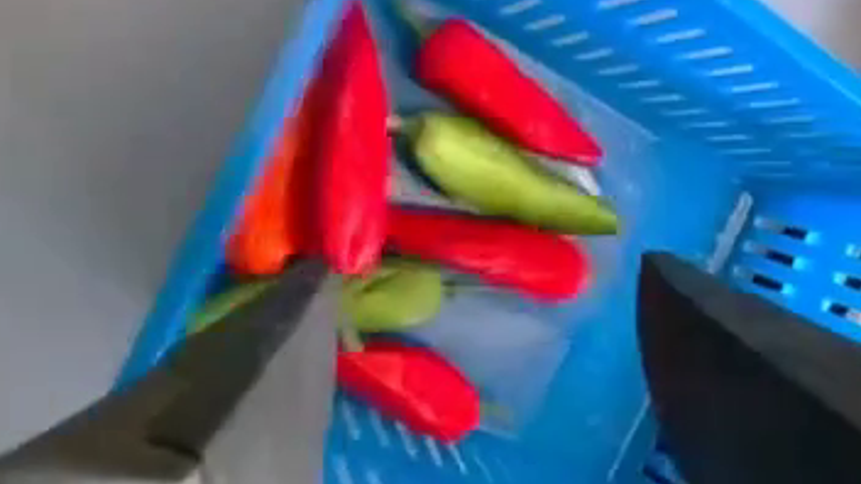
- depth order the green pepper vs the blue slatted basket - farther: green pepper
